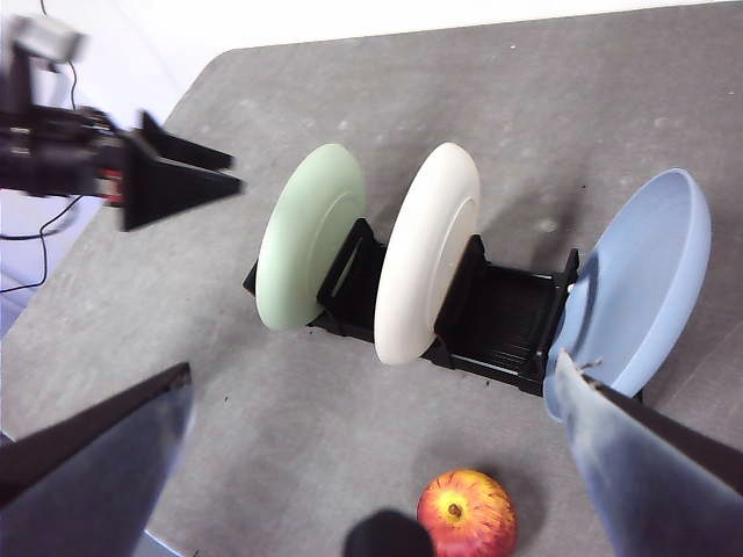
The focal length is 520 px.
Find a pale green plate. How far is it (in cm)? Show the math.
Position in the image: (320, 202)
Opposite edges: (268, 326), (346, 149)
Size in pixels = sqrt((346 - 268)**2 + (326 - 149)**2) = 193 px
Real size ~ 18.5 cm
Distance from the camera = focal length * real size / size in pixels = 520 * 18.5 / 193 = 49.8 cm
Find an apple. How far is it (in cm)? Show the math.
Position in the image: (466, 510)
Opposite edges: (417, 512), (514, 512)
Size in pixels = 514 - 417 = 97 px
Real size ~ 7.2 cm
Distance from the camera = focal length * real size / size in pixels = 520 * 7.2 / 97 = 38.6 cm
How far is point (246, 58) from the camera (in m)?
1.010
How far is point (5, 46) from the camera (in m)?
0.314
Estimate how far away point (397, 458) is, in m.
0.484
